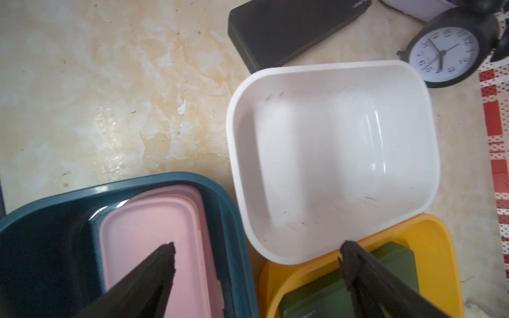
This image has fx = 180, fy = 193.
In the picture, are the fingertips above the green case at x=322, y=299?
Yes.
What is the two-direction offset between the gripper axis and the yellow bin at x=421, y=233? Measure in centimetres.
right by 21.8 and down by 10.3
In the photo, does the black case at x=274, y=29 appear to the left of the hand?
No.
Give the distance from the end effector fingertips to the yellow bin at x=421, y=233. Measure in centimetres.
26.4
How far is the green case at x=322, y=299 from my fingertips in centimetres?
16.8
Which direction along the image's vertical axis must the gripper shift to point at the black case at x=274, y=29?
up
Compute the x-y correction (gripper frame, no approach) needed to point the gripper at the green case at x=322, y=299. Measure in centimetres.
right by 7.5 and down by 14.1
